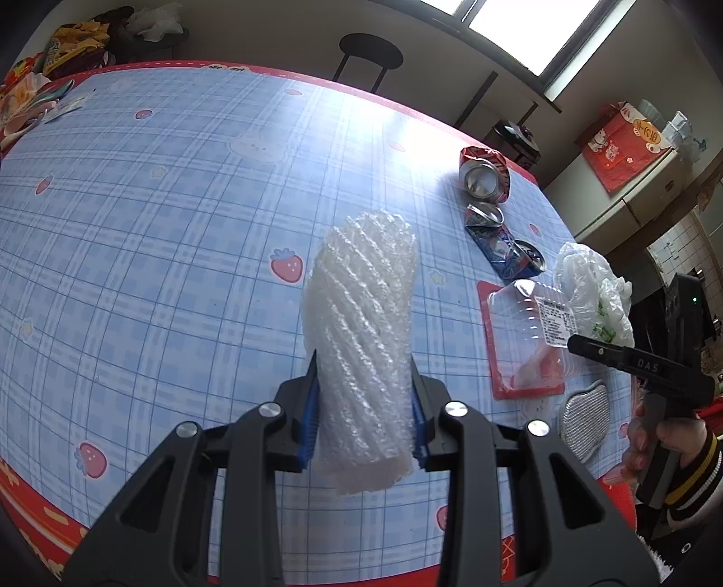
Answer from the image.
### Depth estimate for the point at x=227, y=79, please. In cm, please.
30.8 centimetres

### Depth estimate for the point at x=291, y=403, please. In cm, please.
7.8 centimetres

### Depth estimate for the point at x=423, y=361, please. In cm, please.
20.7 centimetres

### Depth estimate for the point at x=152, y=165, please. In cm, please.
19.6 centimetres

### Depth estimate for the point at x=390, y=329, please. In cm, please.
9.3 centimetres

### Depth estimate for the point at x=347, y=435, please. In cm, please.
7.6 centimetres

